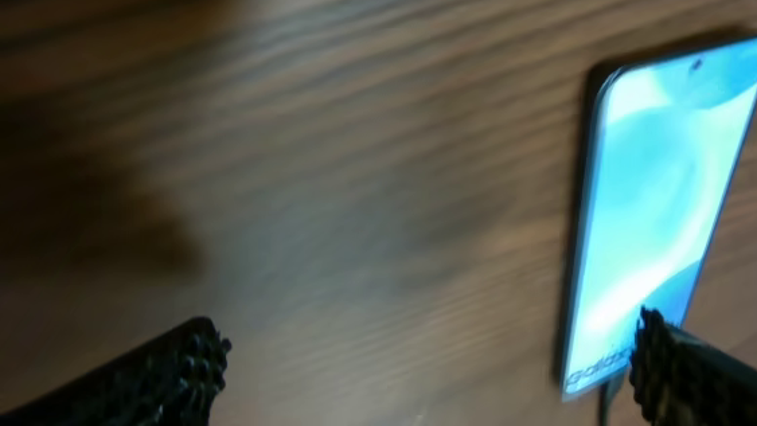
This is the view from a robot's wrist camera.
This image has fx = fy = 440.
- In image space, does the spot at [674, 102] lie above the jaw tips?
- Yes.
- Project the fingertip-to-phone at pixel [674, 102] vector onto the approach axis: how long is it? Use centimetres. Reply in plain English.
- Along where the gripper points, the separation between its tips and the phone is 6.4 cm.
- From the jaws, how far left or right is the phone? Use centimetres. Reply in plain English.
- In the left-right direction, the phone is displaced from the claw by 7.8 cm right.
